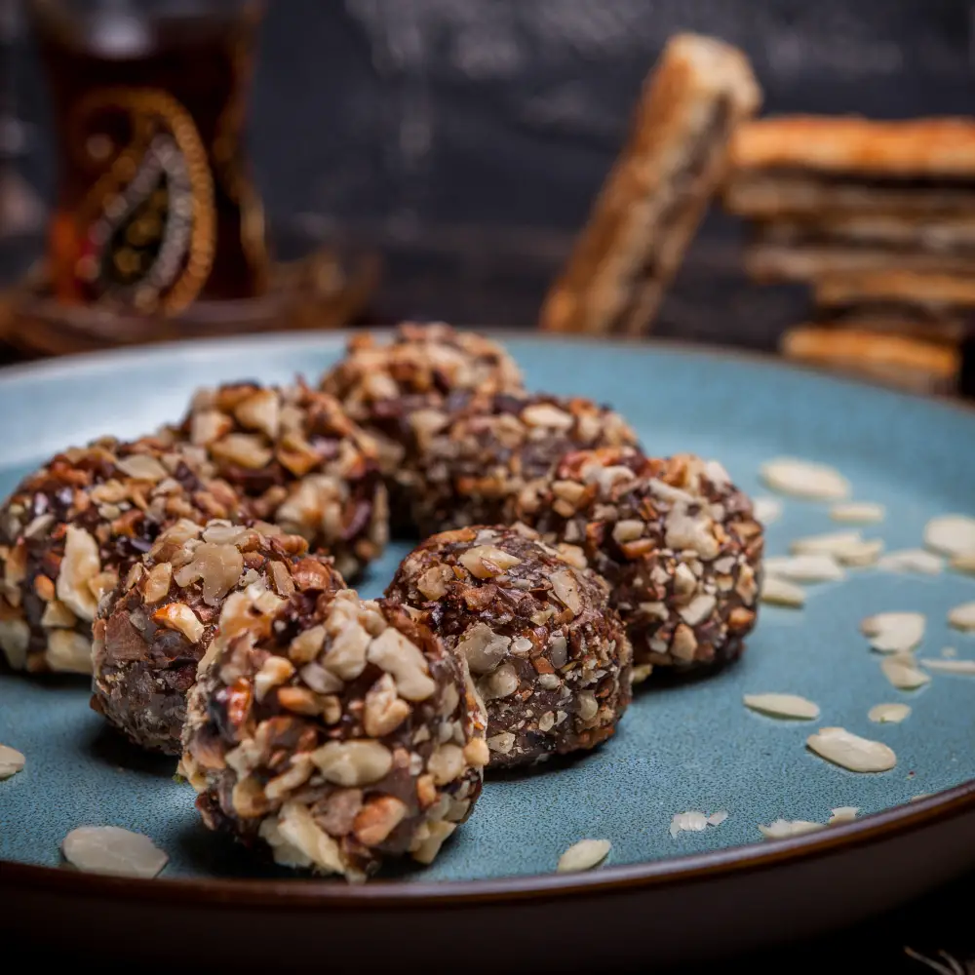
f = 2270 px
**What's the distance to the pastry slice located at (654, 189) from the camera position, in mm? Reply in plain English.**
In camera coordinates, the pastry slice located at (654, 189) has a depth of 546 mm.

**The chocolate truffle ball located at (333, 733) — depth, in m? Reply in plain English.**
From where the picture was taken, the chocolate truffle ball located at (333, 733) is about 0.253 m away.

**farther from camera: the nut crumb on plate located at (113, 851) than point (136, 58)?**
No.

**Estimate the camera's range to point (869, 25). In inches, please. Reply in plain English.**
Measured from the camera, point (869, 25) is 27.4 in away.

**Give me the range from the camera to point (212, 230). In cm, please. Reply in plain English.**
Point (212, 230) sits 51.3 cm from the camera.

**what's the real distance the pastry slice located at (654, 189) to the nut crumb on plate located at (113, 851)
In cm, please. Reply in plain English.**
The direct distance between the pastry slice located at (654, 189) and the nut crumb on plate located at (113, 851) works out to 31.0 cm.

